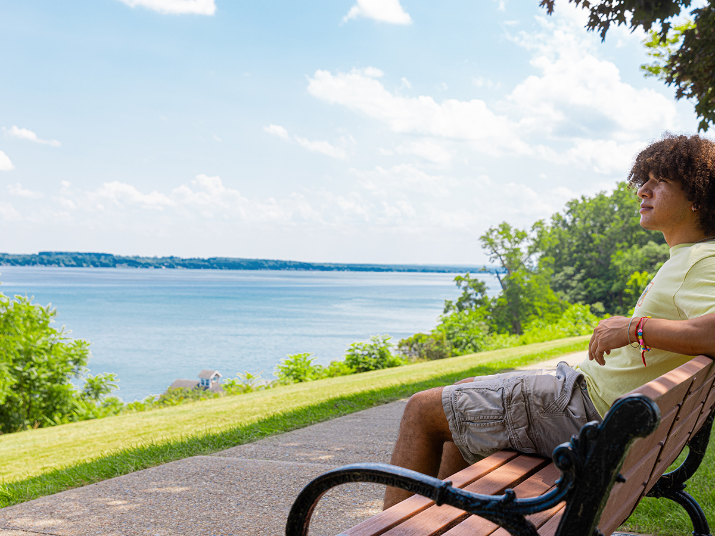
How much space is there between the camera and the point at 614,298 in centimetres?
5870

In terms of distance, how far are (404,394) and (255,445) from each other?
2850mm

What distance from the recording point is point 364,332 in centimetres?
5715

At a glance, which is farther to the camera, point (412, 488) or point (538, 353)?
point (538, 353)

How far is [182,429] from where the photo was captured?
22.7ft

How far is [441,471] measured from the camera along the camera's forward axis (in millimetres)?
2423

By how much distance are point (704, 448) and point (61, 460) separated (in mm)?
5824

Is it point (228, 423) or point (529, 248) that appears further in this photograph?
point (529, 248)

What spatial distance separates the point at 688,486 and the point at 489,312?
32.2 metres

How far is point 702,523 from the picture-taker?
2.63 metres

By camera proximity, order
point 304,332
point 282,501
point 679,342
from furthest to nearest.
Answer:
point 304,332 > point 282,501 > point 679,342

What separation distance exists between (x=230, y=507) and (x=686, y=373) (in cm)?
273

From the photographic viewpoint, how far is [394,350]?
1793 cm

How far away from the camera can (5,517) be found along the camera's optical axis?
11.4 ft

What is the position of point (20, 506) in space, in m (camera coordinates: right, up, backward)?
(-2.03, -1.44, -3.68)

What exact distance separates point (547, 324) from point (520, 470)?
28.3m

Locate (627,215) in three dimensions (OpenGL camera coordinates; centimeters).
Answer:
(2894, 565, -6397)

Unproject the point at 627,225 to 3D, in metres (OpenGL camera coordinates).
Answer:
(28.48, 4.49, -62.95)

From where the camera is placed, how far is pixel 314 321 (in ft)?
235

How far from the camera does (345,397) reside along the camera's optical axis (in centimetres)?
732

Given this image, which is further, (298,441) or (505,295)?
(505,295)

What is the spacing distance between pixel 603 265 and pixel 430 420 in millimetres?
64371

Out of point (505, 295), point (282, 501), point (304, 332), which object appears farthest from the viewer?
point (304, 332)
